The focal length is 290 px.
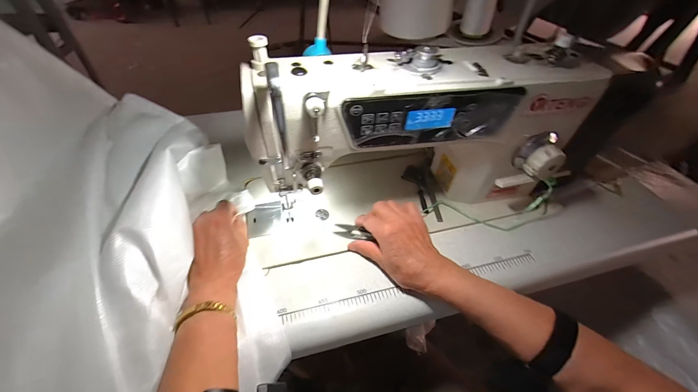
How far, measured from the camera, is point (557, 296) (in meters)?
0.71

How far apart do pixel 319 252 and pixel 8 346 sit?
29.6 cm

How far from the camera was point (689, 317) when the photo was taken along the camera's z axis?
51.8cm

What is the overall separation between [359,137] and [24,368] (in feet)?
1.16

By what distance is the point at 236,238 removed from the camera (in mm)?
366

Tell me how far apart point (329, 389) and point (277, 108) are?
17.68 inches

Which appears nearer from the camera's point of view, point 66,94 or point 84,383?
point 84,383

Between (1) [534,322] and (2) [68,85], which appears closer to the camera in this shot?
(1) [534,322]

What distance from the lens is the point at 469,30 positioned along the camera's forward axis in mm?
620

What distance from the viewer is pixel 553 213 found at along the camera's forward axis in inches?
17.83

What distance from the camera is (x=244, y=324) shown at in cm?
32.8

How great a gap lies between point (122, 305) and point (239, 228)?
0.14m

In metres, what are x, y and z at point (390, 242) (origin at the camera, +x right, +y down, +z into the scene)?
(0.051, 0.057, 0.361)

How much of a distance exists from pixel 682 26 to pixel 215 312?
1.88 m

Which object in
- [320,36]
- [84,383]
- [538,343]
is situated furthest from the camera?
[320,36]

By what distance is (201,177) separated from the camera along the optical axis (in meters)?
0.41

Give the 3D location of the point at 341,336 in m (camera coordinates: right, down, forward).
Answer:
(-0.009, 0.167, 0.349)

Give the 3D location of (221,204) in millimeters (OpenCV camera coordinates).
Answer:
(-167, 12, 385)

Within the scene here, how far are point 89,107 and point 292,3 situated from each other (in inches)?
71.79

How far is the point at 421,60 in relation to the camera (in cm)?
32.0

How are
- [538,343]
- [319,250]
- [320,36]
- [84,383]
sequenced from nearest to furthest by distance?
1. [84,383]
2. [538,343]
3. [320,36]
4. [319,250]

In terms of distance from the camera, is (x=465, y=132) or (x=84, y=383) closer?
(x=84, y=383)

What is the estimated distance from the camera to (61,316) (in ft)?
0.85
